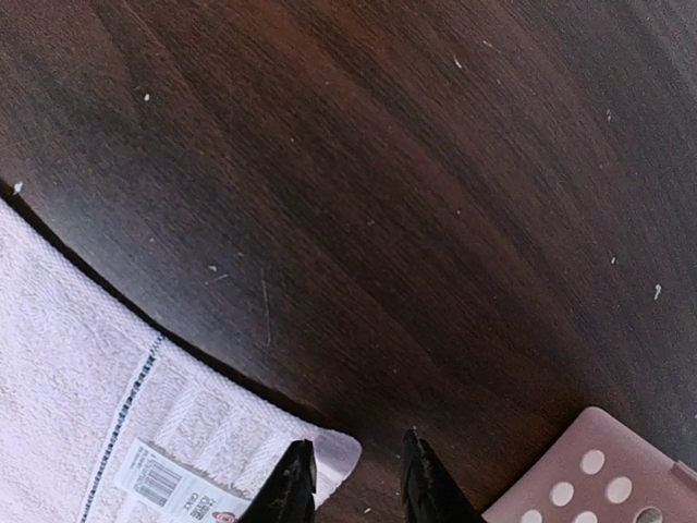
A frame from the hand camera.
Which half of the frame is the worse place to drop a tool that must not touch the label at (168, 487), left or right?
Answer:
left
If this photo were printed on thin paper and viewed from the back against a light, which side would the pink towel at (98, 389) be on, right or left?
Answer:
right
